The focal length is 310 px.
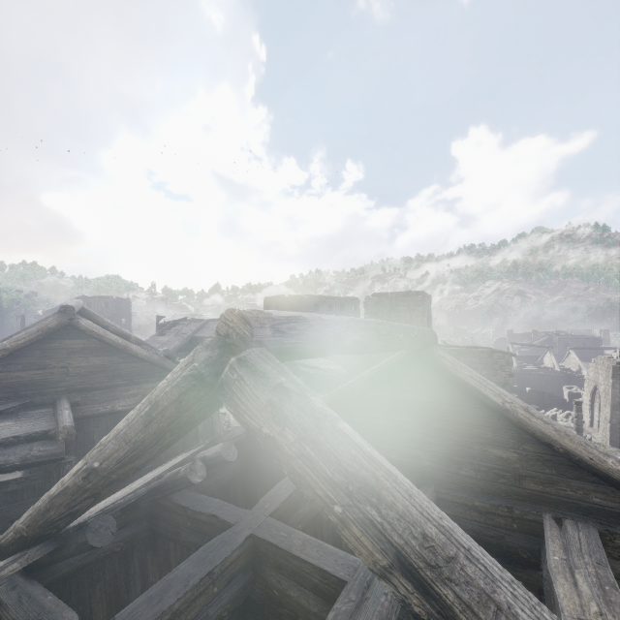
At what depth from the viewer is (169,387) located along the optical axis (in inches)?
83.5

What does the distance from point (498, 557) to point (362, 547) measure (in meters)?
5.61

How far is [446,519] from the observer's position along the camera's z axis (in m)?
1.48

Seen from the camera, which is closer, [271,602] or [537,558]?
[537,558]

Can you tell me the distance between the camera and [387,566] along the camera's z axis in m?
1.37

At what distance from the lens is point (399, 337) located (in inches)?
175

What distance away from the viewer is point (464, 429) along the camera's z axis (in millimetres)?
5512

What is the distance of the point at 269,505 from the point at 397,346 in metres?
3.35

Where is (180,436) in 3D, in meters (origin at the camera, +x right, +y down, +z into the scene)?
(-1.00, 0.98, 2.39)

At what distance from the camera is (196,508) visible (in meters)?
5.17

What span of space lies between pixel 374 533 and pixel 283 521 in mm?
4605

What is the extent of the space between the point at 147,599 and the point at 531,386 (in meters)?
48.7

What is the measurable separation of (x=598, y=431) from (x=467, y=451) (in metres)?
32.7

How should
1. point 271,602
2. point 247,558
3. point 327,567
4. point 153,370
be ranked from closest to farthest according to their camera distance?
point 327,567 < point 247,558 < point 271,602 < point 153,370

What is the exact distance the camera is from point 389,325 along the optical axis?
4281mm

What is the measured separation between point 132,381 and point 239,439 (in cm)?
764

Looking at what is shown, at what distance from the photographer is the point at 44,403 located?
937cm

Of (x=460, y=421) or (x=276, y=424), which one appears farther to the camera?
(x=460, y=421)

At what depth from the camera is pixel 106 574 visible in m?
5.20

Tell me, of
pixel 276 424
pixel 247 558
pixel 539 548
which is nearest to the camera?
pixel 276 424

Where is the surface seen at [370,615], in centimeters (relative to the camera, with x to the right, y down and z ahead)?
(63, 319, 323)

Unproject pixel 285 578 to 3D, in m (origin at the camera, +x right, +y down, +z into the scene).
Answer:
(-0.34, 3.66, 4.21)

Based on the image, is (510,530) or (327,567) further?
(510,530)
